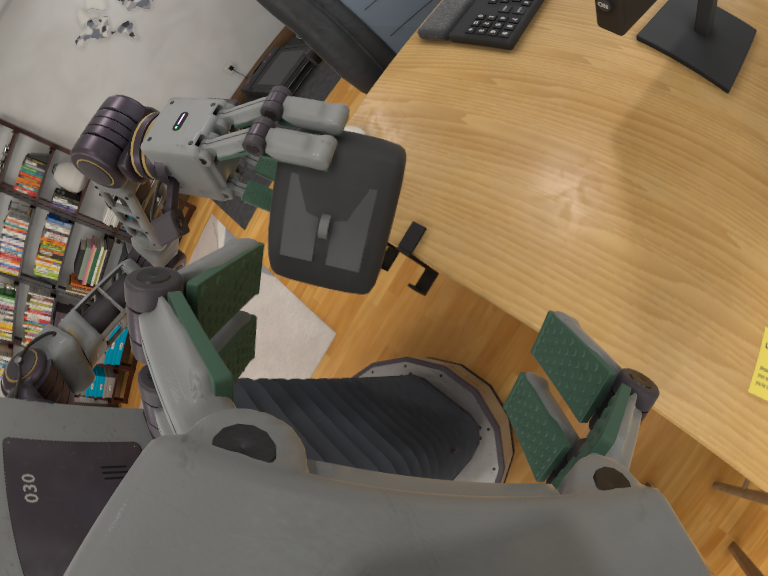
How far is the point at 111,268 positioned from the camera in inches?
88.37

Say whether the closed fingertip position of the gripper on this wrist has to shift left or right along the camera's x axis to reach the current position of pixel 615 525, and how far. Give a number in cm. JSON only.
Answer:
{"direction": "right", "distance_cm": 2.6}

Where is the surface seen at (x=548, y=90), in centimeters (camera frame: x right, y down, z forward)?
(23.7, -28.4, 38.0)

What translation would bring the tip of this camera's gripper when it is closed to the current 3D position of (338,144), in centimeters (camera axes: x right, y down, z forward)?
(-3.5, -11.3, 7.5)

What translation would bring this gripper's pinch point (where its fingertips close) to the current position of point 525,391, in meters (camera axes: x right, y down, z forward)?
(0.053, 0.024, -0.003)

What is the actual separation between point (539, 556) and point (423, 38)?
2.312ft

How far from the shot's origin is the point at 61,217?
1.623 meters

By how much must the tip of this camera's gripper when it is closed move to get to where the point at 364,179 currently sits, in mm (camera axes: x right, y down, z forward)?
(-18, -88, 76)

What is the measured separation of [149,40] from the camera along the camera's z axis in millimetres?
1553

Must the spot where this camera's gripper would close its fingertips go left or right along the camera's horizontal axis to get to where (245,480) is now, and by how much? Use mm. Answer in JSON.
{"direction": "left", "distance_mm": 20}

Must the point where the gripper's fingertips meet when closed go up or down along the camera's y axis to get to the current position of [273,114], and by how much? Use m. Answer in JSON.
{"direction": "up", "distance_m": 0.133}

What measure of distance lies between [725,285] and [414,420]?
55.2 cm

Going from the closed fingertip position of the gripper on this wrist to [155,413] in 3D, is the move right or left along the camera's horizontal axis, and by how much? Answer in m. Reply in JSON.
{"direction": "left", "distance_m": 0.068}

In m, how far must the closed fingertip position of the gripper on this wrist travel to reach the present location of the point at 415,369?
0.819

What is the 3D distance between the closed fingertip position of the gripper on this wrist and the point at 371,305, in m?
1.214

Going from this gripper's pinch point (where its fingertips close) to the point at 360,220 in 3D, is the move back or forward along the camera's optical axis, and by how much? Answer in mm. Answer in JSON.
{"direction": "forward", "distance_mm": 88}

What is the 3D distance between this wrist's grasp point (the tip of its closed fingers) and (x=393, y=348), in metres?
1.143

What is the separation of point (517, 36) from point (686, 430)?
1.975ft

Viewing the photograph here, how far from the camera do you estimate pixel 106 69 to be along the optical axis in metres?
1.439

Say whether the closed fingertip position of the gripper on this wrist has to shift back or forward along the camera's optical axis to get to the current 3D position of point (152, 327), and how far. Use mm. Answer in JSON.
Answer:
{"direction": "back", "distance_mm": 69}
